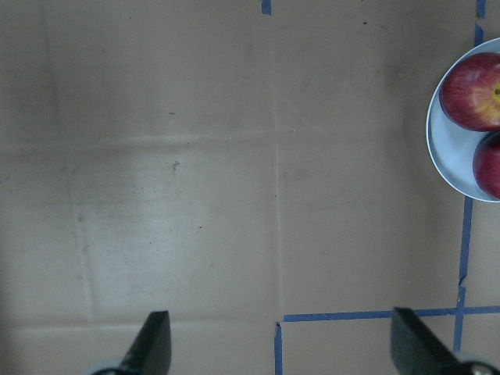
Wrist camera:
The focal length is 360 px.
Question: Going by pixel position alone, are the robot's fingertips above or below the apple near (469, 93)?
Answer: The robot's fingertips appear below the apple near (469, 93) in the shot.

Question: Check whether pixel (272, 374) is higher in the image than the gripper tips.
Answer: No.

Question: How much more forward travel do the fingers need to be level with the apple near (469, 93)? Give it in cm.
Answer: Approx. 20 centimeters.

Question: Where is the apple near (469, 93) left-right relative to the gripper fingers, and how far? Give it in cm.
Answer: Something like 20 centimeters to the right.

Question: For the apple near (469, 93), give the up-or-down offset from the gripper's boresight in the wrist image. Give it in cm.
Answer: Roughly 13 centimeters up.

